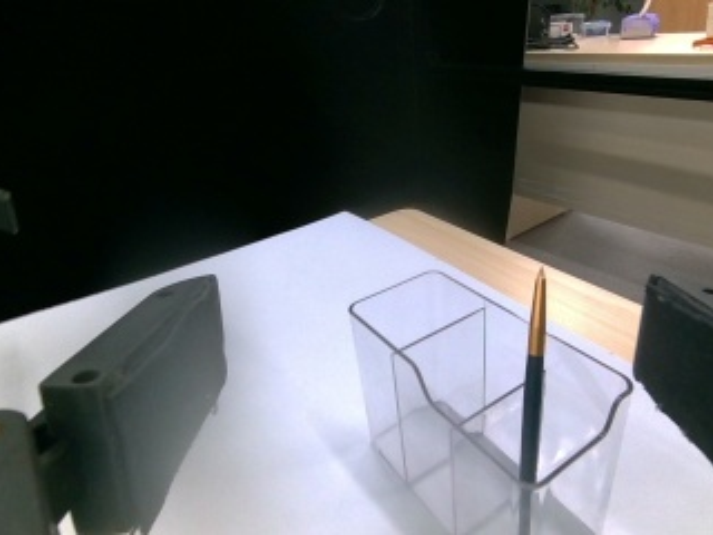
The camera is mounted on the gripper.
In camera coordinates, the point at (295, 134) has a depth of 138.3 cm.
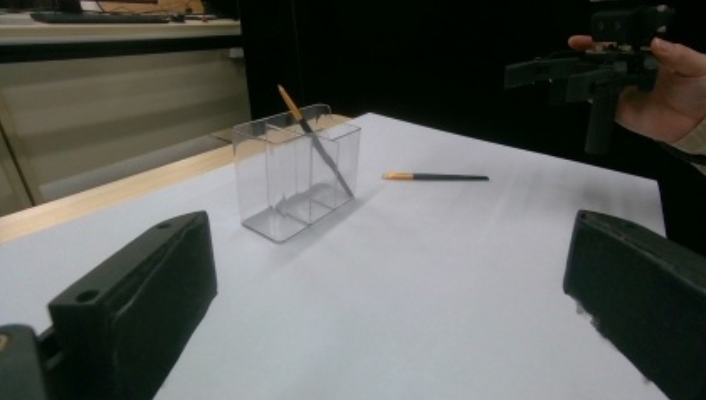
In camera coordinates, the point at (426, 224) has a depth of 39.1 cm.
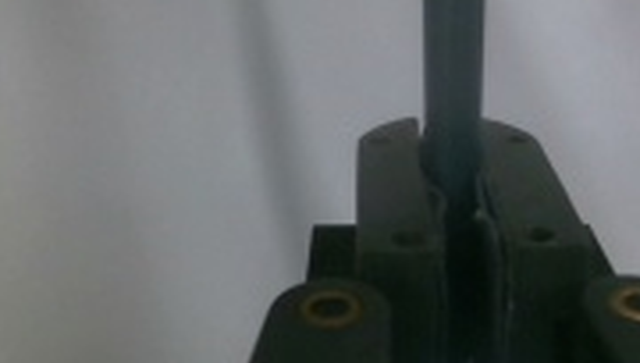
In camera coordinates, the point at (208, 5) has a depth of 20.2 cm.
